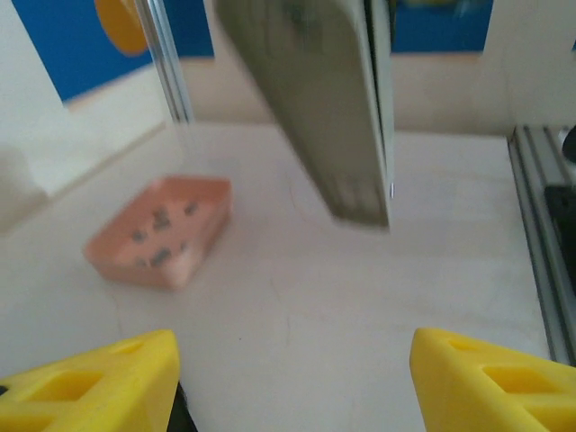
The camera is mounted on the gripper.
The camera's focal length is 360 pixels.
Q: How far from the salmon-pink tray at column 203, row 193 is the staples at column 162, row 256 in cm? No need to be exact.
A: Approximately 12 cm
Q: Say whether the staples at column 162, row 256 sits closer to the lens than point column 22, row 113 does. Reply YES or NO.
A: YES
Q: Is the salmon-pink tray at column 203, row 193 nearer to the camera than point column 561, row 211, or the other way round?
A: Point column 561, row 211
